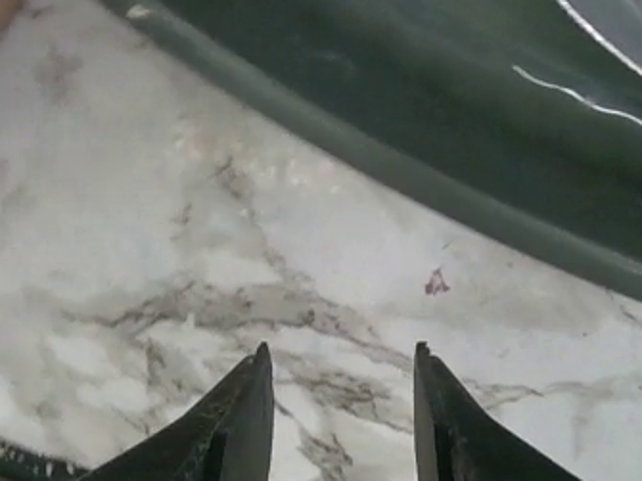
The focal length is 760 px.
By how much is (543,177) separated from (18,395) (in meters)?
0.207

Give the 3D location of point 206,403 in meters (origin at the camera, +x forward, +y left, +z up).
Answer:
(0.120, 0.018, -0.026)

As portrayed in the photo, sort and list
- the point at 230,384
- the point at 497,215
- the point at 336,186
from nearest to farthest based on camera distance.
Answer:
the point at 230,384, the point at 497,215, the point at 336,186

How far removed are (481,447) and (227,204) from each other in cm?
15.3

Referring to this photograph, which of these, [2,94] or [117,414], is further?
[117,414]

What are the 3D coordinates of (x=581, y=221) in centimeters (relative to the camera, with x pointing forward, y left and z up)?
(15.6, -5.5, 0.4)

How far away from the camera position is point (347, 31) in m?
0.195

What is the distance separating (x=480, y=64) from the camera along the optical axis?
0.653 feet

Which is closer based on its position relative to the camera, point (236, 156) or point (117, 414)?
point (236, 156)

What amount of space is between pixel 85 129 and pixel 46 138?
1.4 cm

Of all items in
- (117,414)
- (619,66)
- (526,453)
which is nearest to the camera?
(526,453)

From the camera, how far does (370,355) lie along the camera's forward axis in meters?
0.240

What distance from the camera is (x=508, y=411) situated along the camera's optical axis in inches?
9.27

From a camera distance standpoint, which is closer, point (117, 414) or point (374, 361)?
point (374, 361)

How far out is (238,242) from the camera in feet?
0.780

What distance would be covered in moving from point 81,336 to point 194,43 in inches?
5.55

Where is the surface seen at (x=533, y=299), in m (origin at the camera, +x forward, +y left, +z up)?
(0.222, -0.064, -0.018)

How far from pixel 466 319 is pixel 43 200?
0.140m

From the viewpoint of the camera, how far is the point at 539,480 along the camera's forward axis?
8.3cm

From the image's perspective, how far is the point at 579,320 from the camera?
0.723 feet

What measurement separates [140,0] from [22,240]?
12.7cm

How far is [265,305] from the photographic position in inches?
9.56

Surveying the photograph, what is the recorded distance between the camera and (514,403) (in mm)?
234
